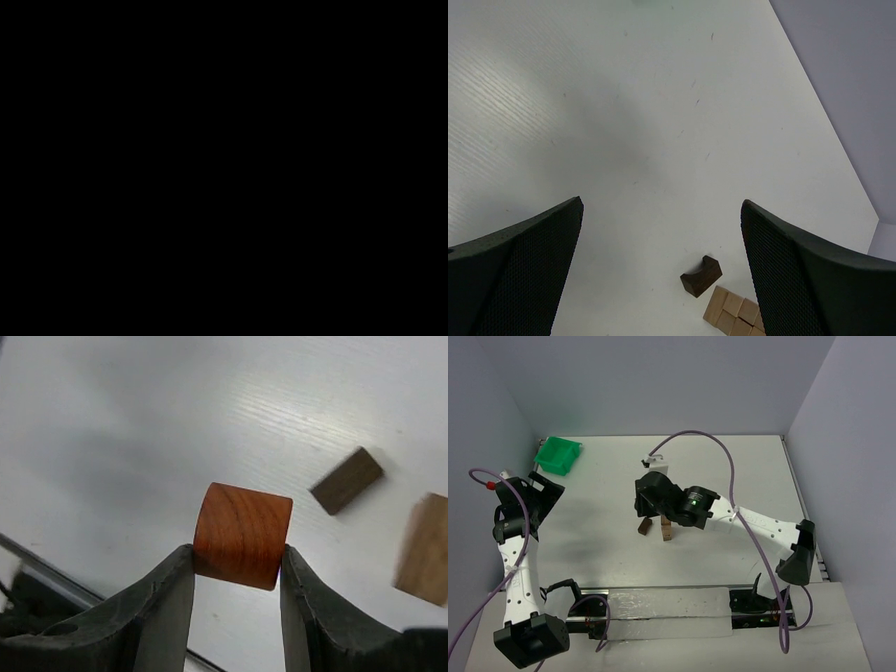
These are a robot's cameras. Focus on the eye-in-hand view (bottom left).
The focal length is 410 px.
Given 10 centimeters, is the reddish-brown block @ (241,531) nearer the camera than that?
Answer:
no
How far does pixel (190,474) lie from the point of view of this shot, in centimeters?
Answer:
Approximately 43.7 centimeters.
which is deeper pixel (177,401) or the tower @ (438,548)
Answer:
The farther one is pixel (177,401).
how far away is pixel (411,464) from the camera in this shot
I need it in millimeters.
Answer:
About 352 millimeters from the camera.
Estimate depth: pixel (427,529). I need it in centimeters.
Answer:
It's about 22.6 centimeters away.
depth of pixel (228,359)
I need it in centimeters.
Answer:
Its depth is about 42.4 centimeters.
